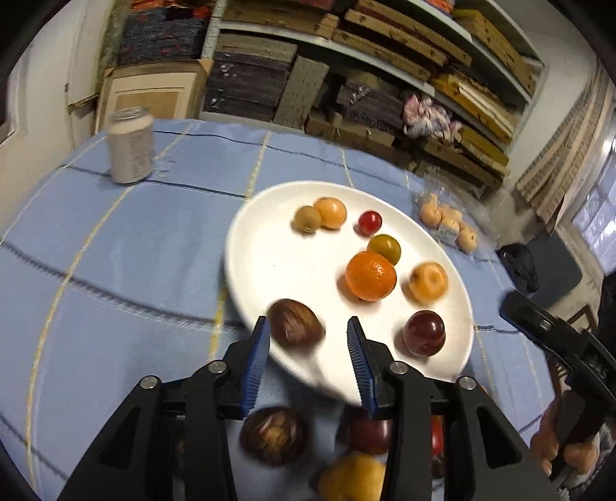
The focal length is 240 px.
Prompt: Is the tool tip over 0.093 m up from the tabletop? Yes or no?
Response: no

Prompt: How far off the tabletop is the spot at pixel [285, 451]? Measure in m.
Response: 0.022

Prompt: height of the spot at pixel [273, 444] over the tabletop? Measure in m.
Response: 0.023

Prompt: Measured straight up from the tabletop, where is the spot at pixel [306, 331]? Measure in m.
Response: 0.037

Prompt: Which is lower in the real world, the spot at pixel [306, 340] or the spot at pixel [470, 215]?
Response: spot at pixel [306, 340]

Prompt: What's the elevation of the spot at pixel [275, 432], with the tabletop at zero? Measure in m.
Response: 0.023

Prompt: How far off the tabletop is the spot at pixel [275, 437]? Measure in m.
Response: 0.023

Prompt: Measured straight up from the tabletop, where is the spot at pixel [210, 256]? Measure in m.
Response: 0.000

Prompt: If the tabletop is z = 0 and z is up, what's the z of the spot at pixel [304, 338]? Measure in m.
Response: 0.036

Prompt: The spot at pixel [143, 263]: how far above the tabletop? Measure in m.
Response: 0.000

